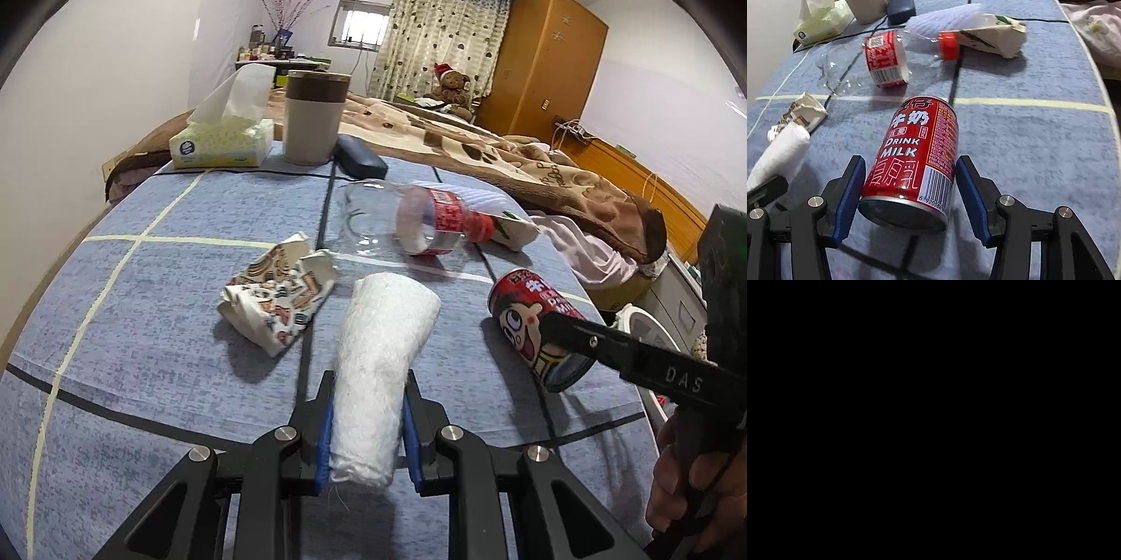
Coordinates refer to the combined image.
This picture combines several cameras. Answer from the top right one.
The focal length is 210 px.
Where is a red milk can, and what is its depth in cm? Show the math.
Location: (923, 152)
Edges: (877, 155), (953, 172)
Size in pixels = √((953 − 877)² + (172 − 155)²) = 78 px
Physical size ≈ 4.3 cm
Depth = focal length × physical size / size in pixels = 210 × 4.3 / 78 = 11.6 cm
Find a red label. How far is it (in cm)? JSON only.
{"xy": [886, 57], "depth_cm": 19.5}
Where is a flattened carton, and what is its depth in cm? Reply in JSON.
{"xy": [995, 37], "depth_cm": 18.7}
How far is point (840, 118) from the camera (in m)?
0.233
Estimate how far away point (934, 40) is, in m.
0.241
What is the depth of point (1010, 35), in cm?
17.8
